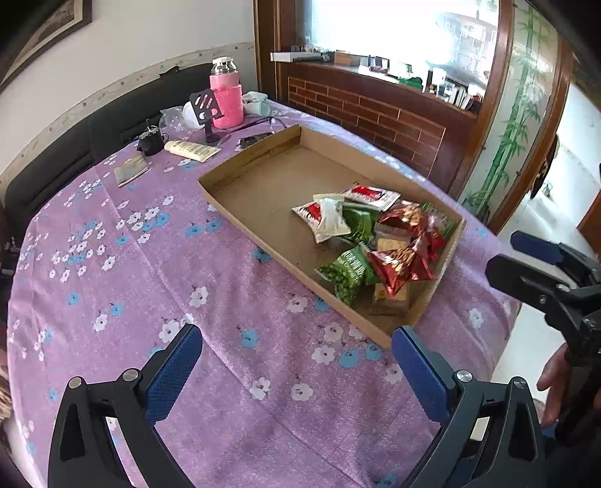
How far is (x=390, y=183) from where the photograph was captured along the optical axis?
1.006 feet

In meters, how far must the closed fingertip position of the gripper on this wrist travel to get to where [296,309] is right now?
0.096

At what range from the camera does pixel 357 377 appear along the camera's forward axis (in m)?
0.185

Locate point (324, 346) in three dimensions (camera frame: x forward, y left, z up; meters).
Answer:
(0.204, -0.025, -0.082)

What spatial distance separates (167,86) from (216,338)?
158.4 cm

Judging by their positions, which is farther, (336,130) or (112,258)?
(336,130)

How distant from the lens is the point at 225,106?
431 mm

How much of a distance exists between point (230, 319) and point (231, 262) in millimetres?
69

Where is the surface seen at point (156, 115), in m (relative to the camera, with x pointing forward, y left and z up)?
(1.016, 0.866, 0.882)

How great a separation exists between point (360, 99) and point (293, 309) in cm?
102.0

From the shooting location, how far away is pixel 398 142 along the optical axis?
846 millimetres

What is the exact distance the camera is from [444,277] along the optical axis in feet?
0.794

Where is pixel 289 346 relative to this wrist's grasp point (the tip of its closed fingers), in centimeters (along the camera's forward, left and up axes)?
(7.3, 0.7, -4.7)

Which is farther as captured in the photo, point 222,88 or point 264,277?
point 222,88

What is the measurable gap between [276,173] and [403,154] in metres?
0.811

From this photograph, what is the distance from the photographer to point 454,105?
56.3 centimetres

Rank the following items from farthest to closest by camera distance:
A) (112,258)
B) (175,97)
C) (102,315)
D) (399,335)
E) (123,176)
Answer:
(175,97) > (123,176) > (112,258) > (102,315) > (399,335)

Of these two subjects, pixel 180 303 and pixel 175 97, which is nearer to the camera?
pixel 180 303

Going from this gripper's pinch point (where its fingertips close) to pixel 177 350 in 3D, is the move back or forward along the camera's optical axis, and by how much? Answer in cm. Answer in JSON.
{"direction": "back", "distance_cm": 4.9}

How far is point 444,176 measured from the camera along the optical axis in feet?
2.602

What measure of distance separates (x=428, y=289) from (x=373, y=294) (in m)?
0.058

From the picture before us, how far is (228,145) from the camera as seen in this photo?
428 millimetres

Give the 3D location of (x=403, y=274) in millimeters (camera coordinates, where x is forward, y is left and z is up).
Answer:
(193, -96, -14)

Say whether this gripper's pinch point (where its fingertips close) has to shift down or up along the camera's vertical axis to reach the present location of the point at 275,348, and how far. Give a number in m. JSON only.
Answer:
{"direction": "down", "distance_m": 0.049}

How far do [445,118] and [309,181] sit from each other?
0.758 meters

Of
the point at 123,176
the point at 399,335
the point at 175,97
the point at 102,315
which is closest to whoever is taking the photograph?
the point at 399,335

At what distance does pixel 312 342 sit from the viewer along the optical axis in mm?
206
